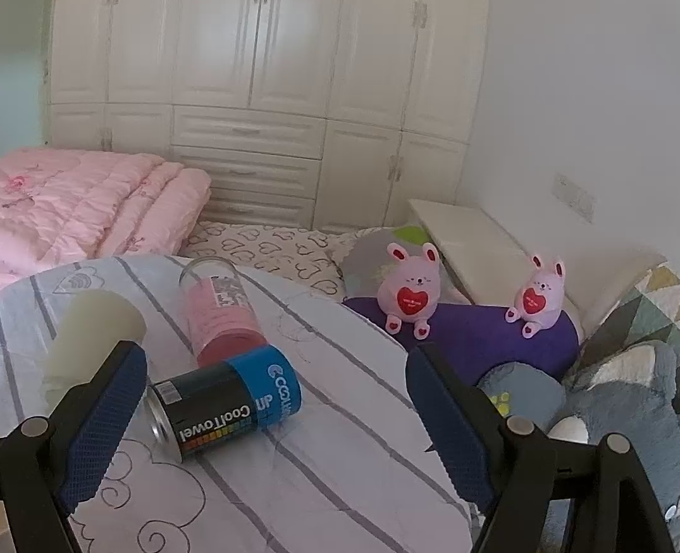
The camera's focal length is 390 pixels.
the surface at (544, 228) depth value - 52 inches
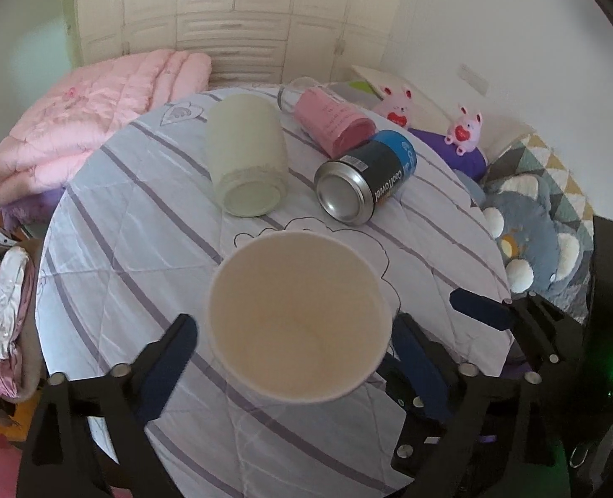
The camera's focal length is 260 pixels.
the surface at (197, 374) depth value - 6 inches
